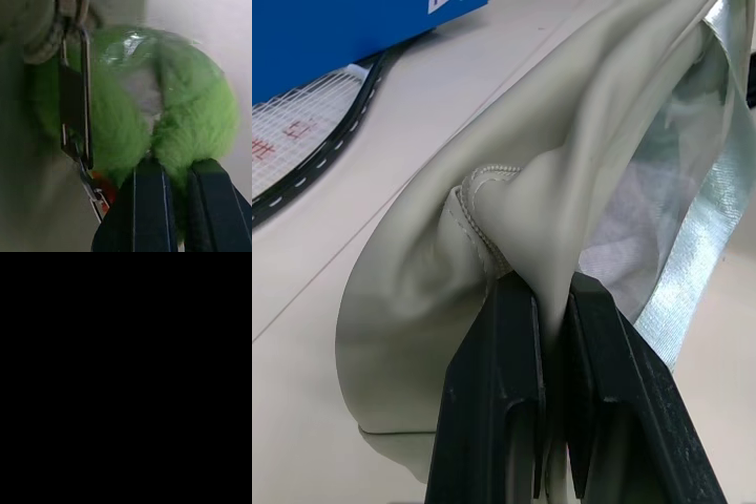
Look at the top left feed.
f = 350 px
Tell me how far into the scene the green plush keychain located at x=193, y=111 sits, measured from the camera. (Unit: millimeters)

I'd say 90 mm.

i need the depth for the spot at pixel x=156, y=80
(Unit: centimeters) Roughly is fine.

9 cm.

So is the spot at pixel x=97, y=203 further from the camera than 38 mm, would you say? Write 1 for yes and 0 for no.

1

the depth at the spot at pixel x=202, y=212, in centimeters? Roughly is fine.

Maybe 7 cm.

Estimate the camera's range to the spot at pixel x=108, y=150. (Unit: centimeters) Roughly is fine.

8 cm.

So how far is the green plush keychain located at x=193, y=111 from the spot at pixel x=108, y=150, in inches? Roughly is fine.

The distance is about 1 in.

